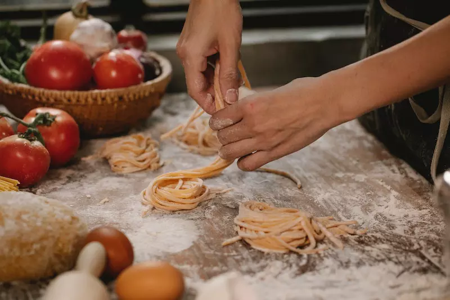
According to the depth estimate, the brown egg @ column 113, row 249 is 0.695 metres from the camera.
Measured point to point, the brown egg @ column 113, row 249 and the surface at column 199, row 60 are 0.244 metres apart.
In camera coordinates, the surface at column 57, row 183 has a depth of 0.888 metres.
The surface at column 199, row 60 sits 0.828 metres from the camera.
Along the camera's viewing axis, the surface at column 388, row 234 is 0.774 metres out.
